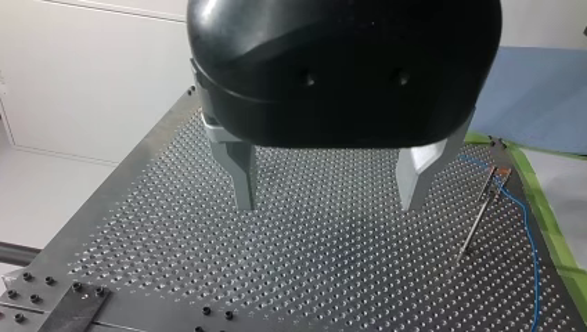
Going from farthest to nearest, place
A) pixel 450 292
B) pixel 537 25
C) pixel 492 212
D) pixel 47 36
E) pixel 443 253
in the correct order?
pixel 47 36
pixel 537 25
pixel 492 212
pixel 443 253
pixel 450 292

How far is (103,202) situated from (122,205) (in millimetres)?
31

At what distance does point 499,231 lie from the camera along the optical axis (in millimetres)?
764

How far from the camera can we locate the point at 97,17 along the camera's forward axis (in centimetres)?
150.6

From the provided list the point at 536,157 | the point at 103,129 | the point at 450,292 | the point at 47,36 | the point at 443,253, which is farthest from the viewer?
the point at 103,129

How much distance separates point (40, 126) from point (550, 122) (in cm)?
190.8

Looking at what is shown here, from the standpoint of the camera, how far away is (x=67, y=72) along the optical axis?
1.65 meters

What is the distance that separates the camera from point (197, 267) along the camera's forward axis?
608mm

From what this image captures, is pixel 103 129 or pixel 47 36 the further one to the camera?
pixel 103 129

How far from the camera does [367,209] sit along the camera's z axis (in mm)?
770

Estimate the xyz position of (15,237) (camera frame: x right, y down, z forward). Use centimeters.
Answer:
(-101.5, 20.9, 151.6)

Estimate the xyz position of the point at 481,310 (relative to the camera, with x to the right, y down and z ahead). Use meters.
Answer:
(0.263, 0.189, 0.608)

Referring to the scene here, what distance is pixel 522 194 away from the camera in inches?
34.45

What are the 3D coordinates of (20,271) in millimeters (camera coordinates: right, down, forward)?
(-377, 126, 570)

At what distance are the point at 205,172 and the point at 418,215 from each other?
407 millimetres

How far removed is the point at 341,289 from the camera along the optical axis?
60.7 centimetres

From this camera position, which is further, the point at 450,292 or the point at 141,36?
the point at 141,36

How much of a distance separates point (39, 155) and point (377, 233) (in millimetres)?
1782

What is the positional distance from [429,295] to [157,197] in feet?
1.54

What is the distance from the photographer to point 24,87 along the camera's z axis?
1709 mm

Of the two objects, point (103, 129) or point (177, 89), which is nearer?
point (177, 89)

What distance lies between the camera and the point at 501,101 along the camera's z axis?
1.20 m

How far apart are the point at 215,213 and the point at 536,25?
133.2 cm
